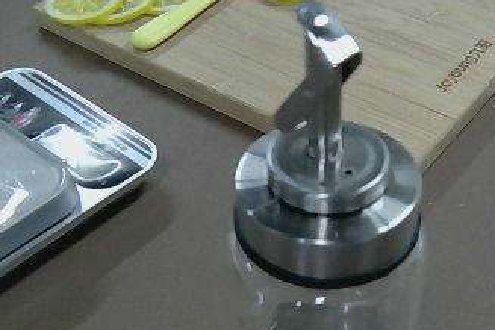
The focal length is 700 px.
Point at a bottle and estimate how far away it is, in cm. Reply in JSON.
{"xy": [327, 244], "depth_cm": 17.4}
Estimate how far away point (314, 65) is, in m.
0.161
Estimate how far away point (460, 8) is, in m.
0.526
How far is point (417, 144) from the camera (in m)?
0.423
